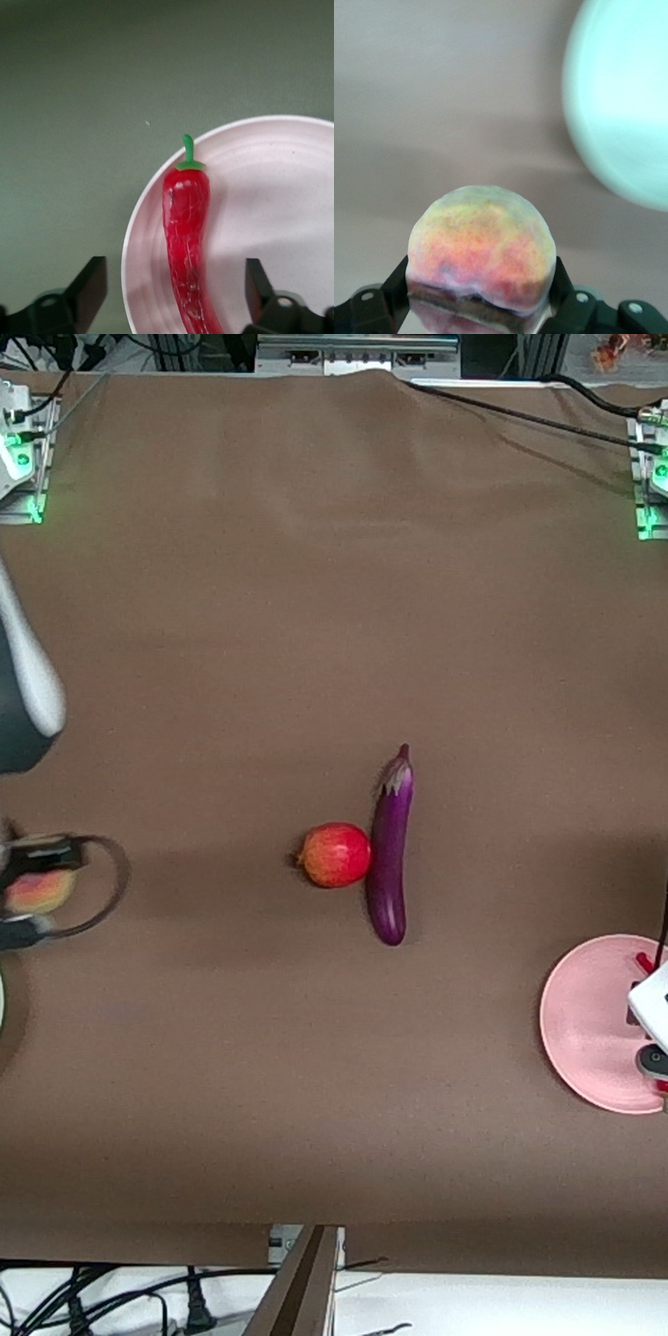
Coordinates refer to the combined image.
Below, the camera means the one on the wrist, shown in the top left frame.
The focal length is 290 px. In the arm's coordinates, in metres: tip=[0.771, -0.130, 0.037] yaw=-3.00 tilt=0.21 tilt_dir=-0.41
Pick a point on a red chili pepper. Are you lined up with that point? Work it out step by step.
Red chili pepper: pixel (188, 245)
Where the gripper would land: (181, 260)
Offset right in the image ≈ 0.006 m
Offset up in the image ≈ 0.010 m
Image right, in the arm's axes = (cos(yaw), sin(yaw)) = (cos(-3.00), sin(-3.00)) = (-0.990, -0.141)
Image up, in the arm's axes = (-sin(yaw), cos(yaw)) = (0.141, -0.990)
Move = offset right × image right + offset up × image up = 0.006 × (-0.990, -0.141) + 0.010 × (0.141, -0.990) = (-0.005, -0.011) m
New position = tip + move = (0.771, -0.130) + (-0.005, -0.011) = (0.766, -0.141) m
Distance to move = √((-0.005)² + (-0.011)²) = 0.012 m
Lined up (within 0.02 m)? 0.012 < 0.02, so yes
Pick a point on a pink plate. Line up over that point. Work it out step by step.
Pink plate: pixel (311, 222)
Where the gripper would land: (181, 260)
Offset right in the image ≈ 0.082 m
Offset up in the image ≈ 0.020 m
Image right, in the arm's axes = (cos(yaw), sin(yaw)) = (cos(-3.00), sin(-3.00)) = (-0.990, -0.141)
Image up, in the arm's axes = (-sin(yaw), cos(yaw)) = (0.141, -0.990)
Move = offset right × image right + offset up × image up = 0.082 × (-0.990, -0.141) + 0.020 × (0.141, -0.990) = (-0.078, -0.031) m
New position = tip + move = (0.771, -0.130) + (-0.078, -0.031) = (0.693, -0.161) m
Distance to move = √((-0.078)² + (-0.031)²) = 0.084 m
Lined up already (within 0.02 m)? 0.084 ≥ 0.02, so no
